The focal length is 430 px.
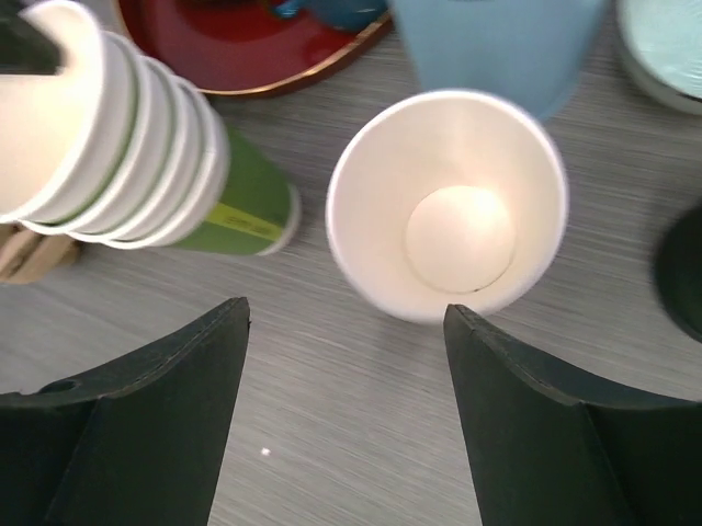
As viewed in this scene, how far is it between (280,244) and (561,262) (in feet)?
0.597

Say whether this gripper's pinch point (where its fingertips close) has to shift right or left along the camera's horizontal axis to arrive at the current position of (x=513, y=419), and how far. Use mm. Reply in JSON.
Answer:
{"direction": "right", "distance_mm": 36}

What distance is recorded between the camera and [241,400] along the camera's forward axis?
0.321 metres

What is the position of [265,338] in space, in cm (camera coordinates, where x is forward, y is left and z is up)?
(32.1, 6.5, -5.6)

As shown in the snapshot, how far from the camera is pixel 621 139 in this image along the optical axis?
0.853 feet

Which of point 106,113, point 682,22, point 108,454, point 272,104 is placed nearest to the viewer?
point 108,454

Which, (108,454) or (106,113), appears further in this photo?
(106,113)

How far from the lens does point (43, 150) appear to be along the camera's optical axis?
0.639ft

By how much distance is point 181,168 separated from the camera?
0.180 metres

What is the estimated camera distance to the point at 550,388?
0.251ft

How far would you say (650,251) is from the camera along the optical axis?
249 mm

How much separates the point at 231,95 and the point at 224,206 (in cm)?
15.2

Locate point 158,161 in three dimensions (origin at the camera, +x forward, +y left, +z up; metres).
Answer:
(0.173, 0.078, 0.041)

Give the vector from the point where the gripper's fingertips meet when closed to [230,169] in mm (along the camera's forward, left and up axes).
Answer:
(63, 57, 64)

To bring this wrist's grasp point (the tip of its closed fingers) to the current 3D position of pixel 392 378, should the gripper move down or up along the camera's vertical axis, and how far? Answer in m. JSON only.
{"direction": "down", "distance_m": 0.060}

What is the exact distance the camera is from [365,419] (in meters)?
0.290

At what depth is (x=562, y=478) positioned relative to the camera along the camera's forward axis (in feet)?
0.227

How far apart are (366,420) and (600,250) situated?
7.22 inches

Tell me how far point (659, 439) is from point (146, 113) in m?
0.178

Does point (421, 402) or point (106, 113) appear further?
point (421, 402)

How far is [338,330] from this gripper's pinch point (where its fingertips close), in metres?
0.157

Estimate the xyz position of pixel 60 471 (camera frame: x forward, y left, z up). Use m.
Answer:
(0.059, 0.040, -0.029)

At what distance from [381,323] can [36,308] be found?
1.092 ft

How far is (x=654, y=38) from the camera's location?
24.3 cm

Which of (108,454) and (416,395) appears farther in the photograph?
(416,395)

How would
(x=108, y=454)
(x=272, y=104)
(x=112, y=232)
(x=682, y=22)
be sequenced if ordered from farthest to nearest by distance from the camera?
(x=272, y=104), (x=682, y=22), (x=112, y=232), (x=108, y=454)

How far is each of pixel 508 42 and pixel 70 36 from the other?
0.187 m
